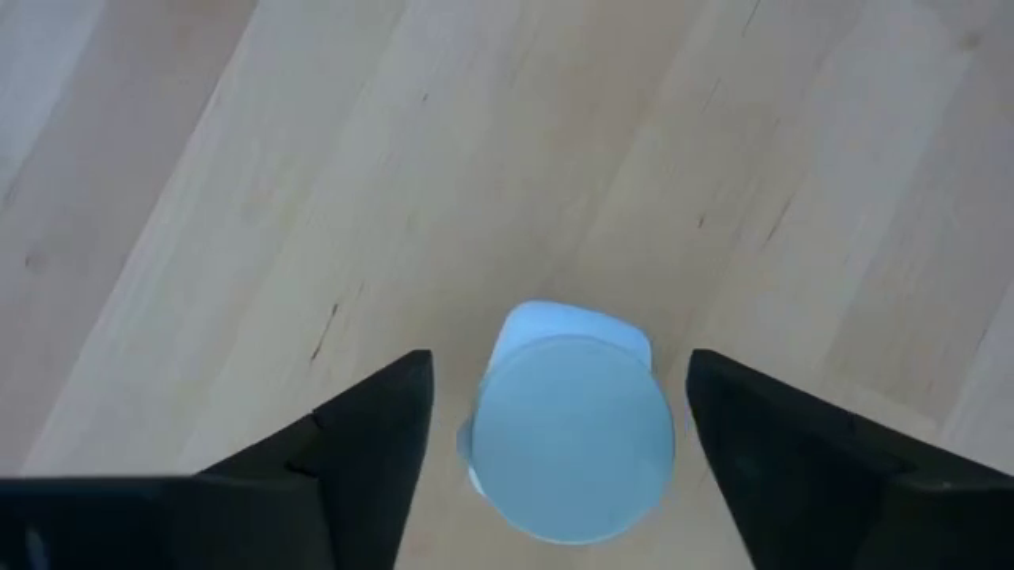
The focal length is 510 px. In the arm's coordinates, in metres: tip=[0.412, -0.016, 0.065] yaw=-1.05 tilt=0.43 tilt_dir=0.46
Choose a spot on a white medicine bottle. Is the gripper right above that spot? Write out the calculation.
White medicine bottle: at (572, 436)
Where the gripper would land: (558, 379)
Gap right in the image ≈ 0.001 m
Gap up in the image ≈ -0.009 m
Image right, in the arm's axes = (cos(yaw), sin(yaw)) = (cos(-1.05), sin(-1.05)) = (0.498, -0.867)
Image up, in the arm's axes = (-sin(yaw), cos(yaw)) = (0.867, 0.498)
Move = gap right × image right + gap up × image up = 0.001 × (0.498, -0.867) + (-0.009) × (0.867, 0.498) = (-0.007, -0.005) m
Target = tip + move = (0.412, -0.016) + (-0.007, -0.005) = (0.405, -0.021) m
Length of the move = √((-0.007)² + (-0.005)²) = 0.009 m
Lined up (within 0.02 m)? 0.009 < 0.02, so yes
